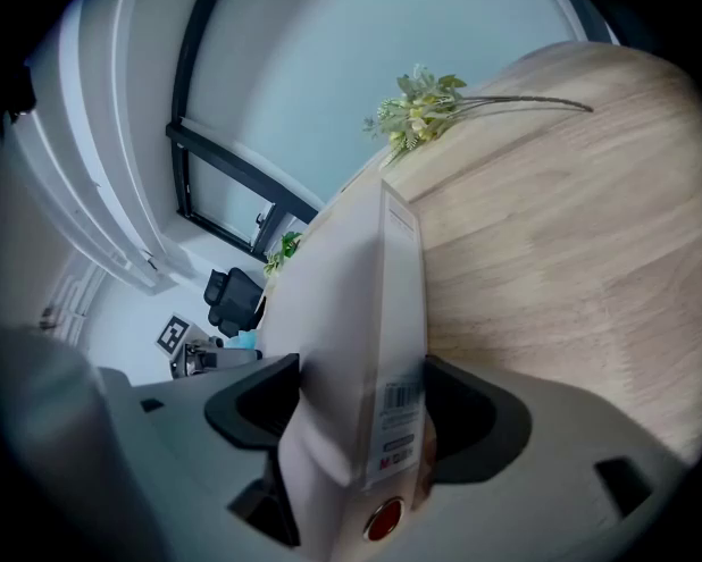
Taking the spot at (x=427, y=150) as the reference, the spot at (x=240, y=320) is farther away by 122 cm.
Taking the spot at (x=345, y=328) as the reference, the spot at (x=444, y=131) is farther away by 10 cm.
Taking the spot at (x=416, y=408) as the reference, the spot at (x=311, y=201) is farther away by 91 cm.
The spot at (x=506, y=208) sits 9 cm from the camera.
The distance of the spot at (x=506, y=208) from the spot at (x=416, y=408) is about 15 cm.
